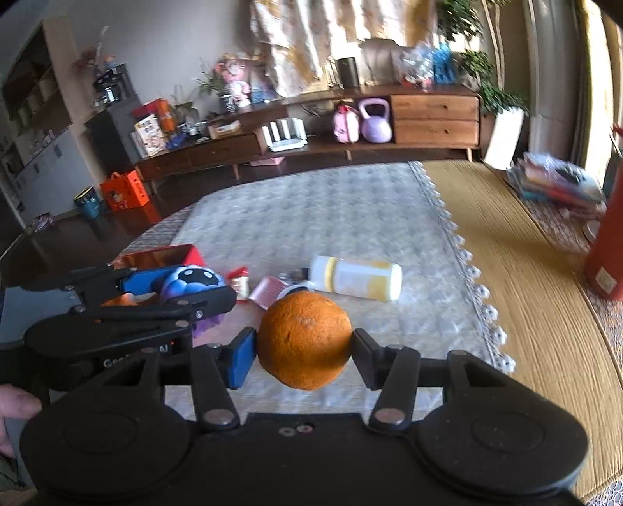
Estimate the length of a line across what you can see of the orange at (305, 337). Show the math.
True span ≈ 4.4 cm
Endpoints: (281, 382), (327, 298)
Span in pixels = √((327 - 281)² + (382 - 298)²) = 96 px
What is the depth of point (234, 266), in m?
0.450
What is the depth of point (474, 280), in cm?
32.6
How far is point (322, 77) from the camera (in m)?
1.564
